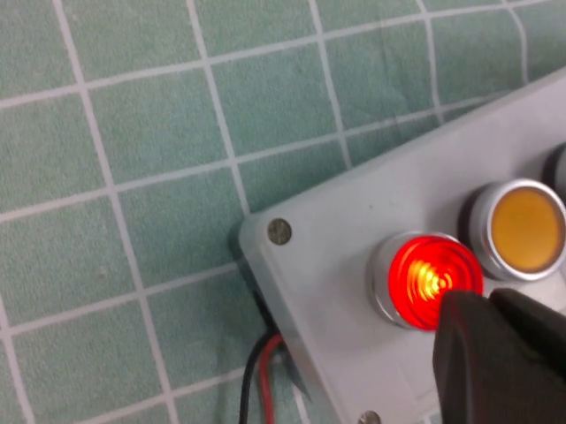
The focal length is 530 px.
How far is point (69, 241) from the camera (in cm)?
19.7
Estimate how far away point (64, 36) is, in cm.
20.3
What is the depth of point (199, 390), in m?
0.20
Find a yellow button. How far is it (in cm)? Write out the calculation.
Position in the image: (527, 221)
Opposite edges: (527, 187), (527, 272)
Size in the image = 272 - 187 = 85 px
Real size ≈ 2.4 cm
Depth = focal length · real size / size in the image = 530 · 2.4 / 85 = 15.0 cm
